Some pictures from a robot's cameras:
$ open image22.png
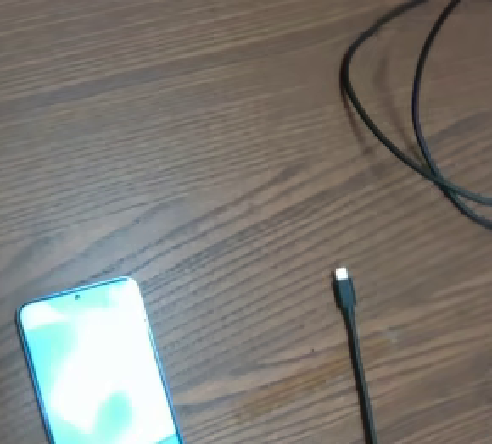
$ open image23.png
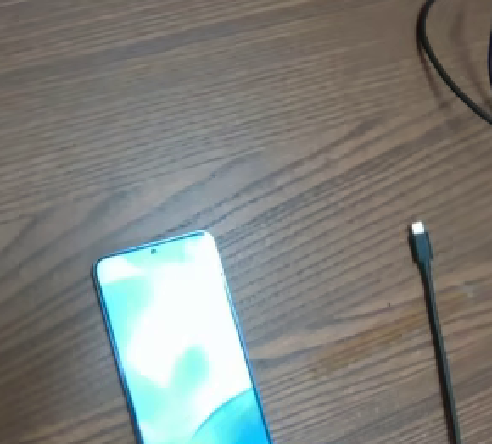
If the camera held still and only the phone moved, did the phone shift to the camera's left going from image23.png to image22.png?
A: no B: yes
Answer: B: yes
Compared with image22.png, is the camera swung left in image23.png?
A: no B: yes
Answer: B: yes
